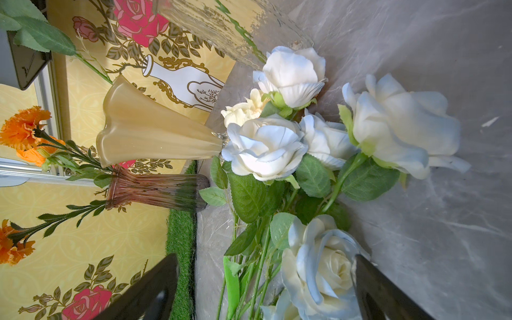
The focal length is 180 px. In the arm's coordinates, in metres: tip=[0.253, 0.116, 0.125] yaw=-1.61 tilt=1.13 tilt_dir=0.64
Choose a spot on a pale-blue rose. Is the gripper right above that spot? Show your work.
Pale-blue rose: pixel (322, 265)
Where the gripper would land: (370, 247)
Gap right in the image ≈ -0.020 m
Gap up in the image ≈ -0.013 m
Image right, in the arm's axes = (cos(yaw), sin(yaw)) = (cos(-1.61), sin(-1.61)) = (-0.039, -0.999)
Image up, in the arm's axes = (-sin(yaw), cos(yaw)) = (0.999, -0.039)
Move = gap right × image right + gap up × image up = -0.020 × (-0.039, -0.999) + (-0.013) × (0.999, -0.039) = (-0.012, 0.020) m
New position = tip + move = (0.253, 0.116) + (-0.012, 0.020) = (0.241, 0.136) m
Length of the move = √((-0.012)² + 0.020²) = 0.023 m
Lined up (within 0.02 m)? 0.023 ≥ 0.02, so no
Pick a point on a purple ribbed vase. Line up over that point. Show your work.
Purple ribbed vase: pixel (158, 191)
Where the gripper would land: (370, 247)
Gap right in the image ≈ -0.423 m
Gap up in the image ≈ 0.085 m
Image right, in the arm's axes = (cos(yaw), sin(yaw)) = (cos(-1.61), sin(-1.61)) = (-0.039, -0.999)
Image up, in the arm's axes = (-sin(yaw), cos(yaw)) = (0.999, -0.039)
Move = gap right × image right + gap up × image up = -0.423 × (-0.039, -0.999) + 0.085 × (0.999, -0.039) = (0.101, 0.419) m
New position = tip + move = (0.253, 0.116) + (0.101, 0.419) = (0.354, 0.535) m
Length of the move = √(0.101² + 0.419²) = 0.431 m
Lined up already (within 0.02 m)? 0.431 ≥ 0.02, so no
